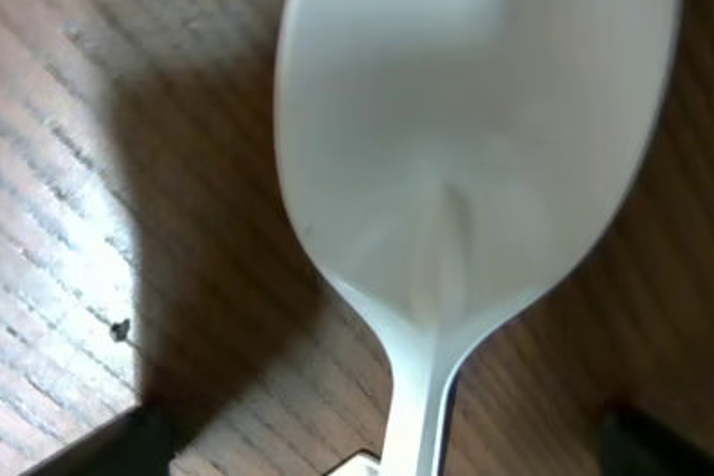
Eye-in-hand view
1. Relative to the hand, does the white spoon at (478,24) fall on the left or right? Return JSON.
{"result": "right"}
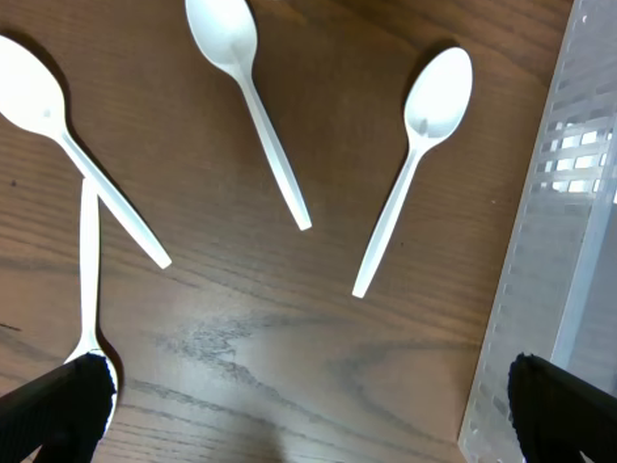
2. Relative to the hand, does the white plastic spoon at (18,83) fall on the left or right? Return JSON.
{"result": "left"}
